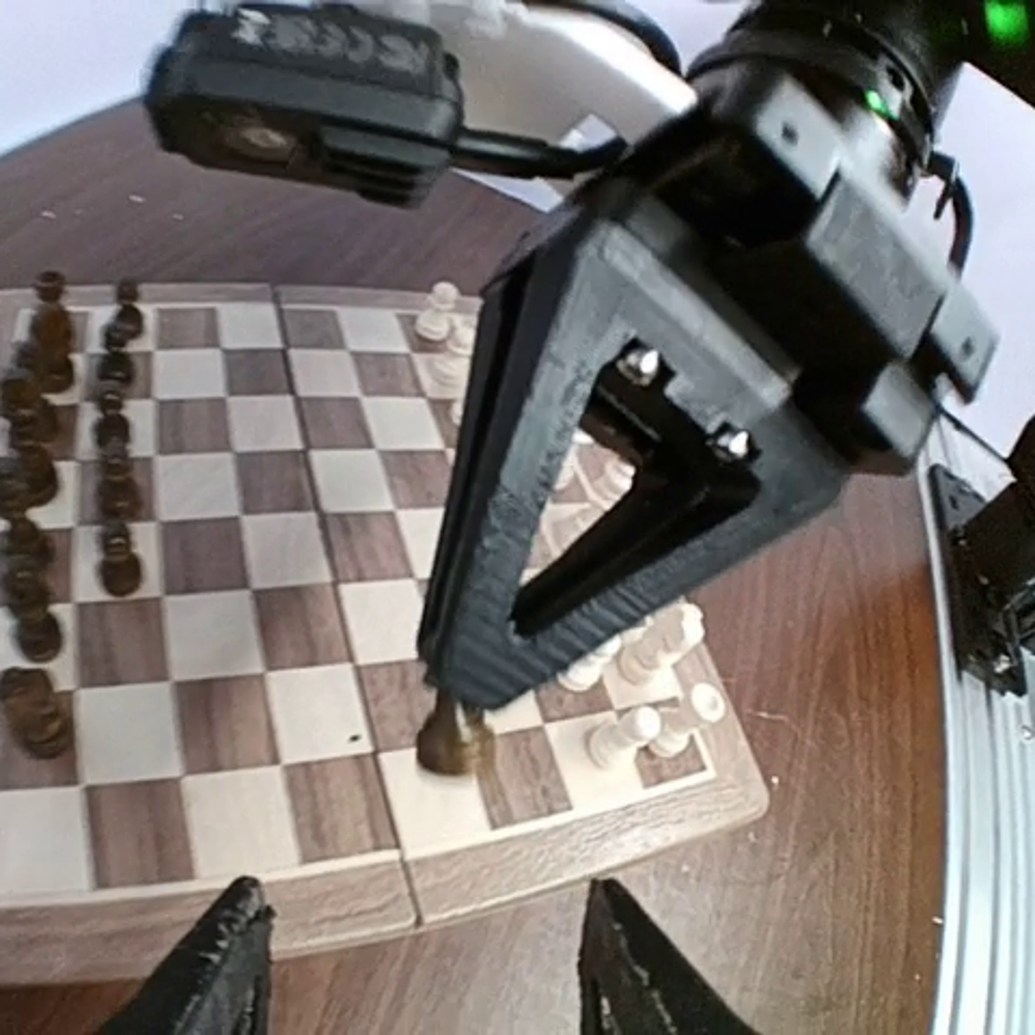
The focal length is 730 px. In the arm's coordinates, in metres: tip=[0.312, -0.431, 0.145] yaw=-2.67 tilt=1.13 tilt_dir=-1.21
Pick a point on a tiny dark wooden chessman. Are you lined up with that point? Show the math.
Tiny dark wooden chessman: at (35, 710)
Where the gripper would land if lowered vertically: (325, 981)
Offset right in the image ~ -0.086 m
Offset up in the image ~ 0.052 m
Image right, in the arm's axes = (cos(yaw), sin(yaw)) = (cos(-2.67), sin(-2.67)) = (-0.891, -0.454)
Image up, in the arm's axes = (-sin(yaw), cos(yaw)) = (0.454, -0.891)
Move = offset right * image right + offset up * image up = -0.086 * (-0.891, -0.454) + 0.052 * (0.454, -0.891) = (0.100, -0.007) m
Goal = tip + move = (0.312, -0.431) + (0.100, -0.007) = (0.412, -0.438) m
Length of the move = sqrt(0.100**2 + (-0.007)**2) = 0.100 m
Lined up (within 0.02 m)? 0.100 >= 0.02, so no
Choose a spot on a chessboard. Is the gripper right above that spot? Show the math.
Chessboard: at (244, 699)
Where the gripper would land if lowered vertically: (325, 981)
Offset right in the image ~ -0.034 m
Offset up in the image ~ 0.079 m
Image right, in the arm's axes = (cos(yaw), sin(yaw)) = (cos(-2.67), sin(-2.67)) = (-0.891, -0.454)
Image up, in the arm's axes = (-sin(yaw), cos(yaw)) = (0.454, -0.891)
Move = offset right * image right + offset up * image up = -0.034 * (-0.891, -0.454) + 0.079 * (0.454, -0.891) = (0.066, -0.055) m
Goal = tip + move = (0.312, -0.431) + (0.066, -0.055) = (0.378, -0.486) m
Length of the move = sqrt(0.066**2 + (-0.055)**2) = 0.086 m
Lined up (within 0.02 m)? 0.086 >= 0.02, so no
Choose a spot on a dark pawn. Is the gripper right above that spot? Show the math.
Dark pawn: at (121, 566)
Where the gripper would land if lowered vertically: (325, 981)
Offset right in the image ~ -0.078 m
Offset up in the image ~ 0.109 m
Image right, in the arm's axes = (cos(yaw), sin(yaw)) = (cos(-2.67), sin(-2.67)) = (-0.891, -0.454)
Image up, in the arm's axes = (-sin(yaw), cos(yaw)) = (0.454, -0.891)
Move = offset right * image right + offset up * image up = -0.078 * (-0.891, -0.454) + 0.109 * (0.454, -0.891) = (0.119, -0.062) m
Goal = tip + move = (0.312, -0.431) + (0.119, -0.062) = (0.431, -0.493) m
Length of the move = sqrt(0.119**2 + (-0.062)**2) = 0.134 m
Lined up (within 0.02 m)? 0.134 >= 0.02, so no
